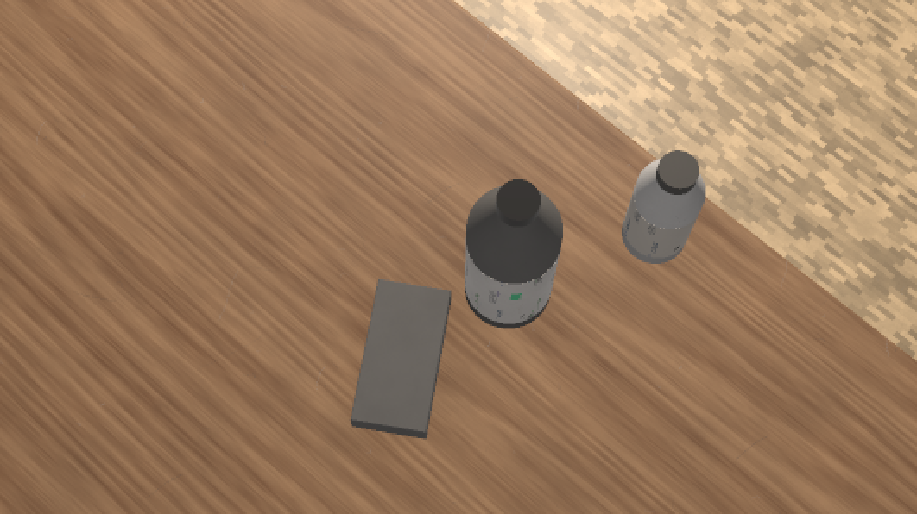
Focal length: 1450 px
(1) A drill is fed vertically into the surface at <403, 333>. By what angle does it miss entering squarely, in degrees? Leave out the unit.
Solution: 0
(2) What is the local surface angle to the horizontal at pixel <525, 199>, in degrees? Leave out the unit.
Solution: 0
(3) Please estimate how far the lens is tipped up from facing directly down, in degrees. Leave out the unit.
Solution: 19
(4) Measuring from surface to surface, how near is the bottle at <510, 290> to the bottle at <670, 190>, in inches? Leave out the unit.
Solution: 2.6
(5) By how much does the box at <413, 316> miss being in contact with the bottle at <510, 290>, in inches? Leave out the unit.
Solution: 0.4
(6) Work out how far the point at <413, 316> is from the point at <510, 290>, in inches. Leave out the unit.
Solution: 4.1
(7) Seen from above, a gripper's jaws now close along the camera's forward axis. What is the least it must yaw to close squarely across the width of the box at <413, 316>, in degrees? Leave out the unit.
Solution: 80
